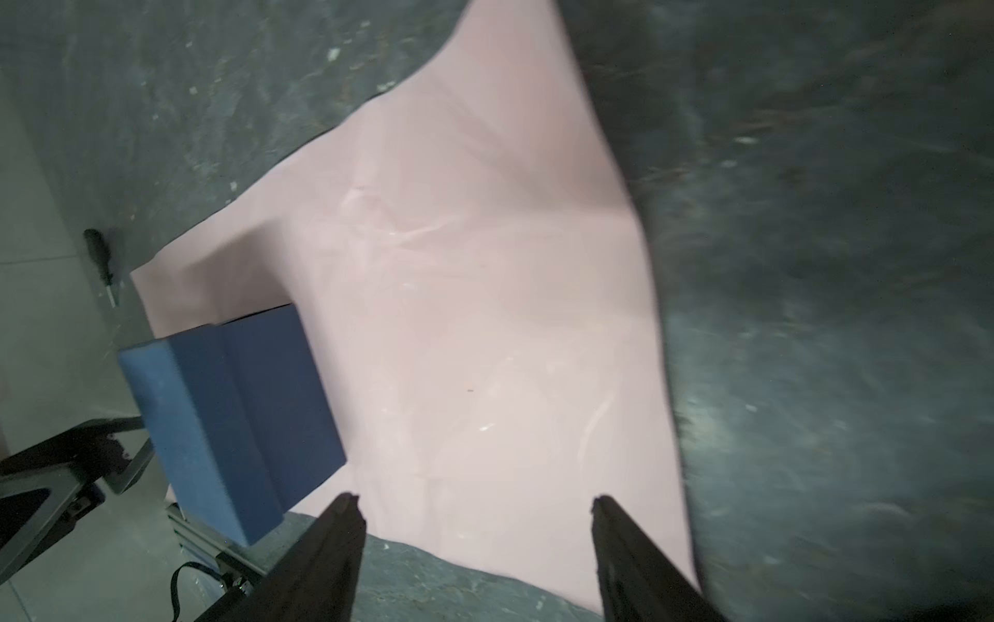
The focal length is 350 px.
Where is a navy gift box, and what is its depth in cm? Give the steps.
Pixel: (225, 385)
Opposite edges: (204, 326), (272, 527)
Size in the image = √((272 - 204)² + (527 - 326)²) = 212 px
True size ≈ 12.9 cm
Depth = focal length · true size / size in the image = 350 · 12.9 / 212 = 21.3 cm
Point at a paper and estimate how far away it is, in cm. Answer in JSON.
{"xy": [443, 231], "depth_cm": 17.9}
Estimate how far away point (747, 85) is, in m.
0.109
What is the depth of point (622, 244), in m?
0.138
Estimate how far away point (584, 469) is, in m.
0.173
